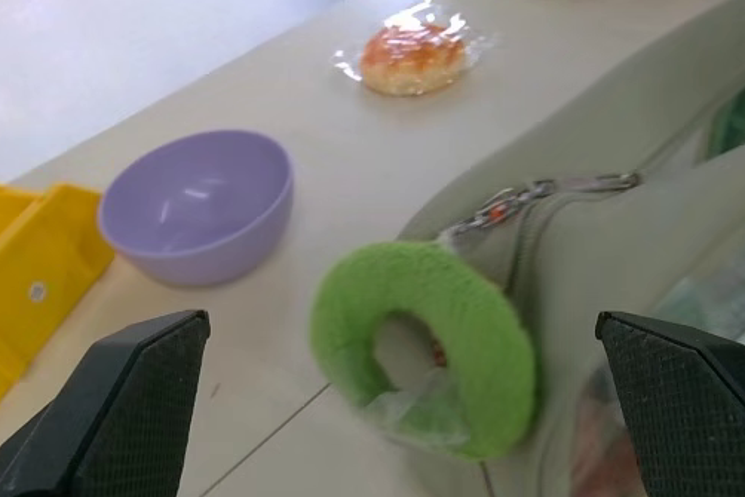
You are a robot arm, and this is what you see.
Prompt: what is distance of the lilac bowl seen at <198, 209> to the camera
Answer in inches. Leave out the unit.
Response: 17.0

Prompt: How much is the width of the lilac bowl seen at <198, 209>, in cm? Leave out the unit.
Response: 12.8

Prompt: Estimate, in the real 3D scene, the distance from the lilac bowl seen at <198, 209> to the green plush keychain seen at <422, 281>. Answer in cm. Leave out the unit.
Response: 30.4

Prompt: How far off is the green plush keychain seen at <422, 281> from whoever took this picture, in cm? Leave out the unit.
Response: 16.4

